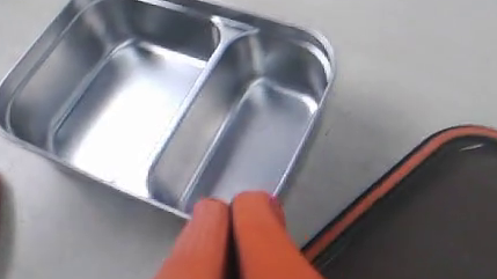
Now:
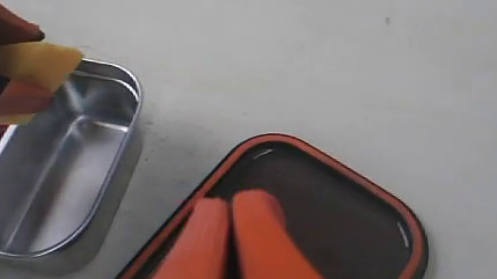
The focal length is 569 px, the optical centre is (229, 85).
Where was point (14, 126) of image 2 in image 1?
[200, 84]
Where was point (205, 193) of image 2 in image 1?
[395, 184]
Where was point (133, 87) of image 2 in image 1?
[325, 55]
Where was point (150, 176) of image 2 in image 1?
[330, 153]
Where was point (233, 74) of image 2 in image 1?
[432, 50]
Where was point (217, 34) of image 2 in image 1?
[414, 1]
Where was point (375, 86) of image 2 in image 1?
out of view
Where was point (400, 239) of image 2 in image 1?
out of view
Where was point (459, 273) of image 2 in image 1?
out of view
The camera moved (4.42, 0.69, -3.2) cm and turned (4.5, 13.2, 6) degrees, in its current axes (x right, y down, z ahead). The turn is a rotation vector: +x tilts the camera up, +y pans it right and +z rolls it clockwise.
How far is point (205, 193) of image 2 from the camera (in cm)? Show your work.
Match in image 1: (395, 184)
Lens distortion: small
Without the rotation = (395, 184) rotated by (-4.5, -13.2, -6) degrees = (272, 215)
Disparity in x = 272 - 205 = 67 px
Pixels from centre = 272 - 229 = 43 px
Depth = (focal length · move right - pixels from centre · move ahead) / disparity = (569 · 4.42 - 43 · (-3.2)) / 67 = (2514.98 - (-137.6)) / 67 = 2652.58 / 67 = 39.6 cm
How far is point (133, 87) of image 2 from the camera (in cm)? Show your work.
Match in image 1: (325, 55)
Lens distortion: small
Without the rotation = (325, 55) rotated by (-4.5, -13.2, -6) degrees = (192, 97)
Disparity in x = 192 - 133 = 59 px
Pixels from centre = 192 - 229 = -37 px
Depth = (focal length · move right - pixels from centre · move ahead) / disparity = (569 · 4.42 - (-37) · (-3.2)) / 59 = (2514.98 - 118.4) / 59 = 2396.58 / 59 = 40.6 cm
